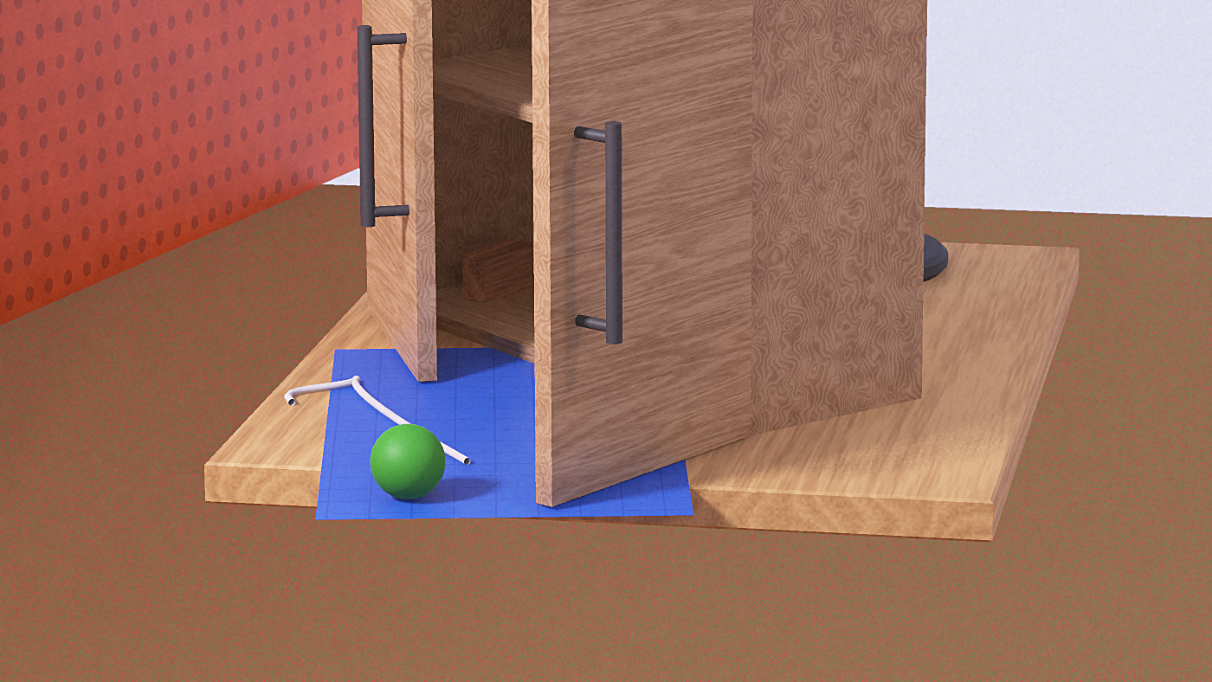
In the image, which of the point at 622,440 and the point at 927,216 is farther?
the point at 927,216

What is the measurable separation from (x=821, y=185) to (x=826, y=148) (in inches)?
1.04

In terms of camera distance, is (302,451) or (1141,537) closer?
(302,451)

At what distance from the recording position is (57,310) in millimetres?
7144

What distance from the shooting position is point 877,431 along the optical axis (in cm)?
319.3

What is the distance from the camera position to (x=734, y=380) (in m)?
3.148

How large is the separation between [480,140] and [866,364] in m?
0.447

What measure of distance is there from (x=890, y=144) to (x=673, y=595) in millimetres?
2583

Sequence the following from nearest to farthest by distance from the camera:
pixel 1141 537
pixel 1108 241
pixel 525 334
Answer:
pixel 525 334
pixel 1141 537
pixel 1108 241

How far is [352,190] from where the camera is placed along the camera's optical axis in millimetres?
7937

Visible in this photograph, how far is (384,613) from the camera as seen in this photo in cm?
568.2

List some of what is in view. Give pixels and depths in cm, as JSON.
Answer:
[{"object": "ball", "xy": [408, 461], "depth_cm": 301.0}]

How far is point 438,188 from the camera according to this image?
352.1cm

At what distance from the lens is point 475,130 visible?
139.00 inches

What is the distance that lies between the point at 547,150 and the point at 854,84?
1.030ft

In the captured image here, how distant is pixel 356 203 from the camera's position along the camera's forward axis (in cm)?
784.1

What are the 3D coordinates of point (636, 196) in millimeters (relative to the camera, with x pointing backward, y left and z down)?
(-3028, -20, -96)

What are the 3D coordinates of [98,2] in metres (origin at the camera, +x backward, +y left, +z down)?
(-7.223, 0.806, -0.538)
